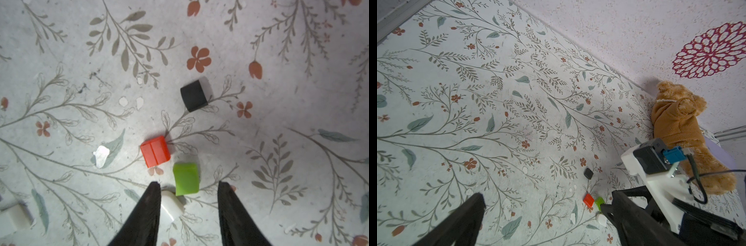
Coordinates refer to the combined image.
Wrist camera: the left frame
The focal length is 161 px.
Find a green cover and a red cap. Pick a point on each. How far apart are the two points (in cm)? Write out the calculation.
Green cover: at (185, 178), depth ≈ 11.1 cm
Red cap: at (155, 150), depth ≈ 11.0 cm
Difference in the image plane ≈ 2.8 cm
Depth difference = 11.1 − 11.0 = 0.1 cm
Total distance = √(difference in the image plane² + depth difference²) = √(2.8² + 0.1²) = 2.8 cm
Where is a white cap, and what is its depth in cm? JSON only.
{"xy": [172, 205], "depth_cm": 11.5}
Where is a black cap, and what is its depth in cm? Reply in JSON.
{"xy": [194, 95], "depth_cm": 10.6}
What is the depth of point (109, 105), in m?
0.117
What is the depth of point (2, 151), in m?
0.123
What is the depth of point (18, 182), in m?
0.125
